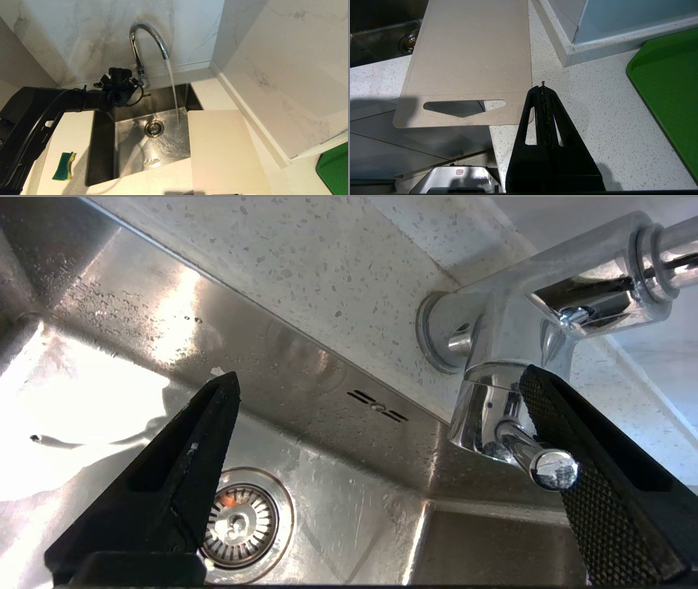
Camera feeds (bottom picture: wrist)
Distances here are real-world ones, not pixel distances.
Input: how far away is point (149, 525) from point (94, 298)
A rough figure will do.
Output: 232mm
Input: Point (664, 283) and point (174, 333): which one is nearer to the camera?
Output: Point (664, 283)
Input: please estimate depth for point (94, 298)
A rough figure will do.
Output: 234mm
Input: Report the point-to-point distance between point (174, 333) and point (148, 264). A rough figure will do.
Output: 78mm
